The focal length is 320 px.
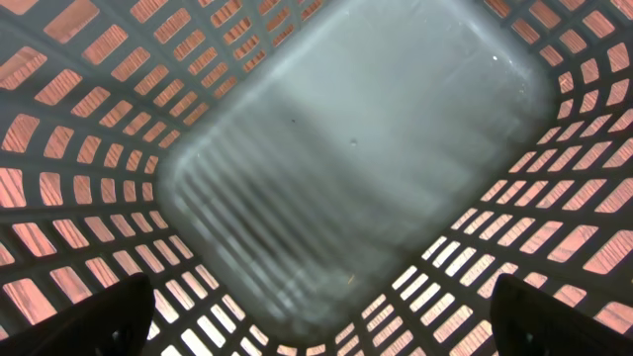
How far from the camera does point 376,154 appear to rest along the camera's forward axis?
0.993 ft

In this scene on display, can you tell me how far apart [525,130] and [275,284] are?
0.275 metres

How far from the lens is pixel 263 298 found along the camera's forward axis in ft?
0.962

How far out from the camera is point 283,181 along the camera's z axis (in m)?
0.302

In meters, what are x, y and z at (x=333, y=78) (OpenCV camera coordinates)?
(0.015, -0.097, 0.308)

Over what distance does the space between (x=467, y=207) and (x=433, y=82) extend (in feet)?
0.401

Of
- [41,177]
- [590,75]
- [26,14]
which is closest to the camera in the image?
[26,14]

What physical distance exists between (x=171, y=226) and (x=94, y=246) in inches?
3.50

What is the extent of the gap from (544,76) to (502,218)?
0.154 m

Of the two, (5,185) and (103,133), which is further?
(103,133)

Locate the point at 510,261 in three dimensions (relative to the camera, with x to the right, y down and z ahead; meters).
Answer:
(0.118, 0.051, 0.195)

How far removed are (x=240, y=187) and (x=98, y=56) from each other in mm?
149

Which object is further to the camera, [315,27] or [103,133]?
[315,27]

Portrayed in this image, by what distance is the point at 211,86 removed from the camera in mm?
280

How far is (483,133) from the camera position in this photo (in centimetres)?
30.2

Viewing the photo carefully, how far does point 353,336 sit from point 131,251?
17.8 cm

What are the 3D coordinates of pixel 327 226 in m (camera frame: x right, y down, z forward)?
(0.009, 0.044, 0.298)

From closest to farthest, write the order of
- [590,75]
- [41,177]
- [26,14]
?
[26,14]
[41,177]
[590,75]

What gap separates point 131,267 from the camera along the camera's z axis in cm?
21.8

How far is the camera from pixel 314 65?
309 mm

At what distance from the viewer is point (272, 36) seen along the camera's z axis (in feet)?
0.934

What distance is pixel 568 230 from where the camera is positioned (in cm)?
17.9

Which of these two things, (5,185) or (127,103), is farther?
(127,103)
